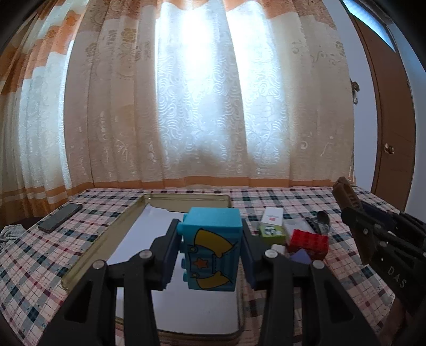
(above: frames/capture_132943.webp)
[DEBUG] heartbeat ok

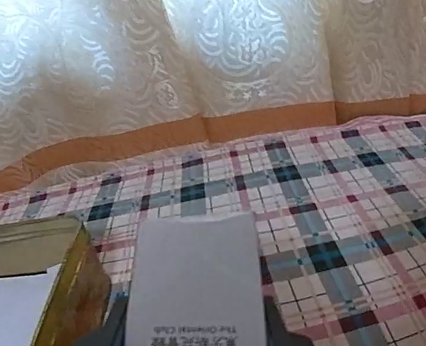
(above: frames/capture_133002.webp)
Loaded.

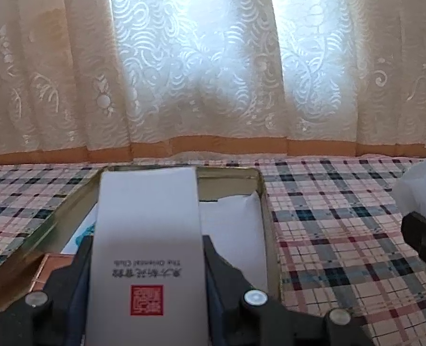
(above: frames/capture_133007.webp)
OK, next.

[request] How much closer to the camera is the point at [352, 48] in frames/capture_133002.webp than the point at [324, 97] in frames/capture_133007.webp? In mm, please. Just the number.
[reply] 120
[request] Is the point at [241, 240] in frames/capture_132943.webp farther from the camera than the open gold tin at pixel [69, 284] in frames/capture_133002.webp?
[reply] No.
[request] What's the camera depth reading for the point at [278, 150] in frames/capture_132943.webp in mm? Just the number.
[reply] 478
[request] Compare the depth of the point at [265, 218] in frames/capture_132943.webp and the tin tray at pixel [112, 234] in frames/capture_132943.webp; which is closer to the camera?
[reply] tin tray at pixel [112, 234] in frames/capture_132943.webp
